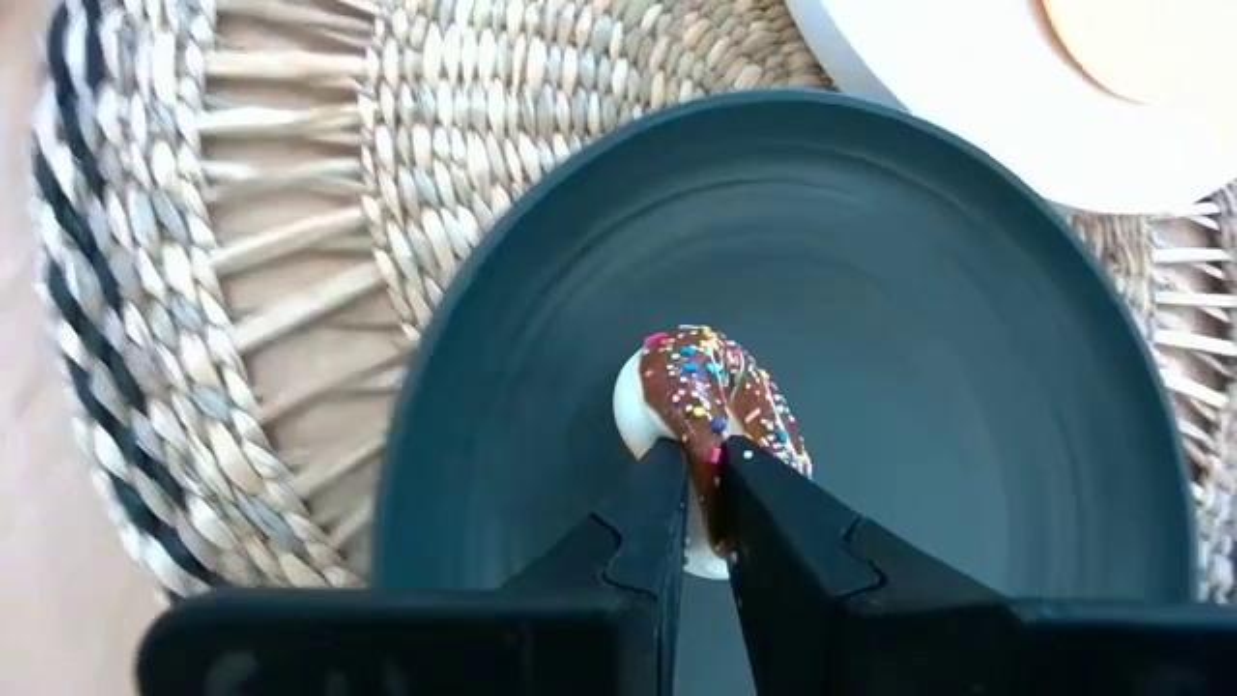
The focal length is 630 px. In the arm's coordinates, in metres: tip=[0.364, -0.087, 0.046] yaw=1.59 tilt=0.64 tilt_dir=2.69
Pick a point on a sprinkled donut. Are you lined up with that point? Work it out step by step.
Sprinkled donut: at (716, 416)
Going straight down, the gripper lands at: (603, 472)
Error right in the picture ≈ 0.004 m
Error up in the picture ≈ 0.008 m
Picture right, in the arm's axes = (cos(yaw), sin(yaw)) = (cos(1.59), sin(1.59)) = (-0.019, 1.000)
Picture up, in the arm's axes = (-sin(yaw), cos(yaw)) = (-1.000, -0.019)
Move = error right · picture right + error up · picture up = 0.004 · (-0.019, 1.000) + 0.008 · (-1.000, -0.019) = (-0.008, 0.004) m
New position = tip + move = (0.364, -0.087) + (-0.008, 0.004) = (0.356, -0.083) m
Distance to move = √((-0.008)² + 0.004²) = 0.009 m
Lined up (within 0.02 m)? 0.009 < 0.02, so yes
